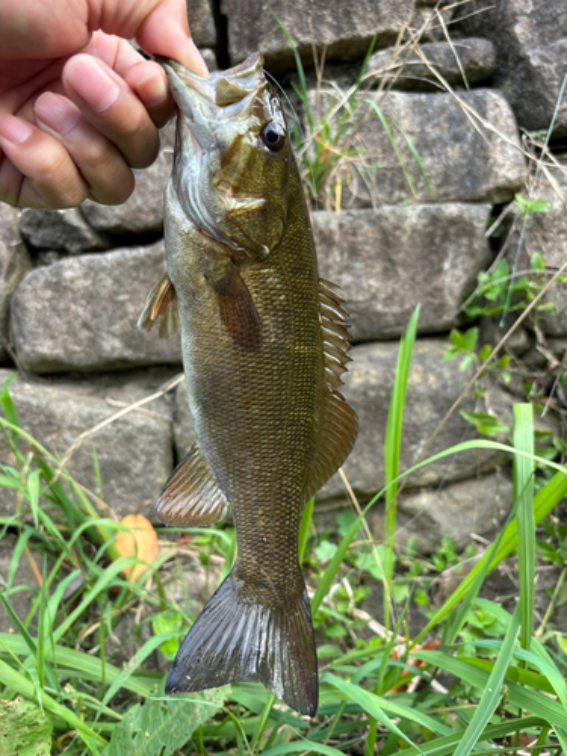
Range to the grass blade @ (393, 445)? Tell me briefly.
474 mm, roughly.
